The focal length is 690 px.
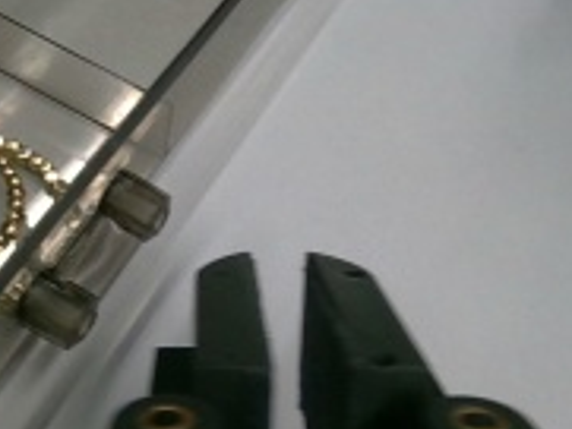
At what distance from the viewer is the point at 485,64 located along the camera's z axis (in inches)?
7.82

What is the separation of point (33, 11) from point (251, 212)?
7.9cm

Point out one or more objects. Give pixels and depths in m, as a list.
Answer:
- drawer knobs (137, 206): 0.127 m

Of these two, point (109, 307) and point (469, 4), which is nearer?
point (109, 307)

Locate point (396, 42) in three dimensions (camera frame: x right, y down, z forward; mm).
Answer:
(29, -47, 196)

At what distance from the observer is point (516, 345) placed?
0.498 ft

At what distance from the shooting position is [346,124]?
0.176 meters

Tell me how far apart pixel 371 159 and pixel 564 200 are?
1.94 inches

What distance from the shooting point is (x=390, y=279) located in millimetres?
154

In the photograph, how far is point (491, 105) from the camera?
190mm

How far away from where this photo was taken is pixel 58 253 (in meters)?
0.116

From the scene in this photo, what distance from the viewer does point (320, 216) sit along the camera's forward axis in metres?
0.159

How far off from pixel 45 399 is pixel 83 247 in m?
0.030

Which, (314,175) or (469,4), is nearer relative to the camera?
(314,175)

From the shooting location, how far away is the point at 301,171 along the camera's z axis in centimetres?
16.5

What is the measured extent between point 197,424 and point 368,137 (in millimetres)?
121

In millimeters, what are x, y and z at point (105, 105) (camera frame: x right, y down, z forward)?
(-43, -26, 163)

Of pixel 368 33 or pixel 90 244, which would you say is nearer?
pixel 90 244
